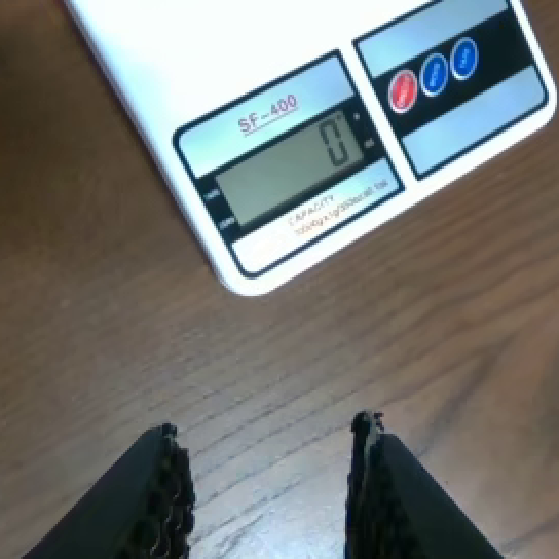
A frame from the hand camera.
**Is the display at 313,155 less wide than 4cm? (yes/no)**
Yes.

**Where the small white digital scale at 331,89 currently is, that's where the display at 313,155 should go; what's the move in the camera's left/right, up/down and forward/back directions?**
0.7cm right, 2.3cm up, 0.2cm forward.

